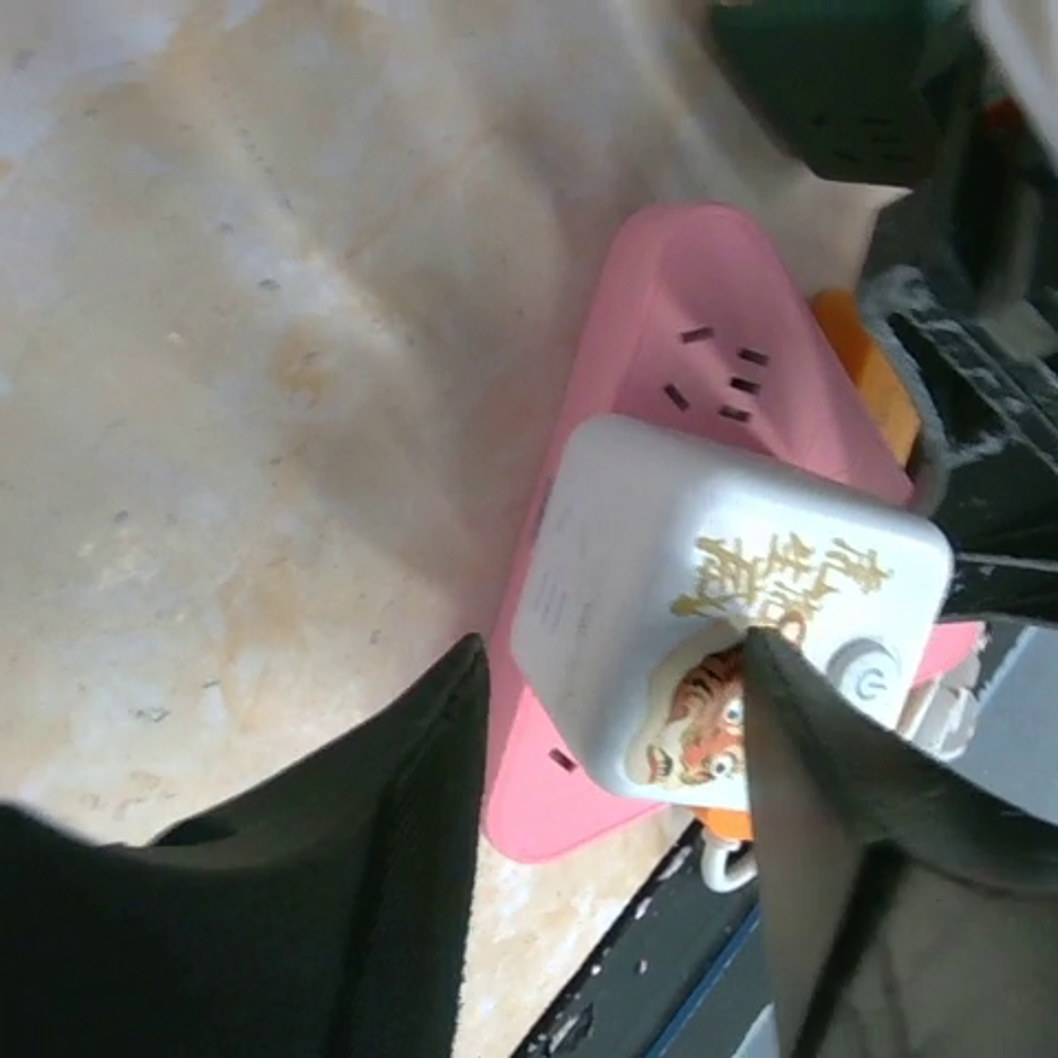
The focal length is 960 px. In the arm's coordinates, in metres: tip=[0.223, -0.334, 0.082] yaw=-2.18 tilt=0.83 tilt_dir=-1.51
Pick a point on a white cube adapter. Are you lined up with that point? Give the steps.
White cube adapter: at (706, 552)
Spot straight below the gripper: (619, 652)
Gap right in the picture ≈ 0.011 m
Gap up in the picture ≈ 0.016 m
Picture right, in the arm's axes = (cos(yaw), sin(yaw)) = (cos(-2.18), sin(-2.18)) = (-0.572, -0.820)
Picture up, in the arm's axes = (-sin(yaw), cos(yaw)) = (0.820, -0.572)
Move = gap right × picture right + gap up × picture up = 0.011 × (-0.572, -0.820) + 0.016 × (0.820, -0.572) = (0.007, -0.018) m
Goal = tip + move = (0.223, -0.334) + (0.007, -0.018) = (0.230, -0.352) m
Distance to move = √(0.007² + (-0.018)²) = 0.019 m
Lined up (within 0.02 m)? 0.019 < 0.02, so yes
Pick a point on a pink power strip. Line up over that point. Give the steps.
Pink power strip: at (706, 287)
Spot straight below the gripper: (619, 652)
Gap right in the picture ≈ 0.058 m
Gap up in the picture ≈ 0.046 m
Picture right, in the arm's axes = (cos(yaw), sin(yaw)) = (cos(-2.18), sin(-2.18)) = (-0.572, -0.820)
Picture up, in the arm's axes = (-sin(yaw), cos(yaw)) = (0.820, -0.572)
Move = gap right × picture right + gap up × picture up = 0.058 × (-0.572, -0.820) + 0.046 × (0.820, -0.572) = (0.005, -0.074) m
Goal = tip + move = (0.223, -0.334) + (0.005, -0.074) = (0.228, -0.408) m
Distance to move = √(0.005² + (-0.074)²) = 0.074 m
Lined up before moving (within 0.02 m)? 0.074 ≥ 0.02, so no
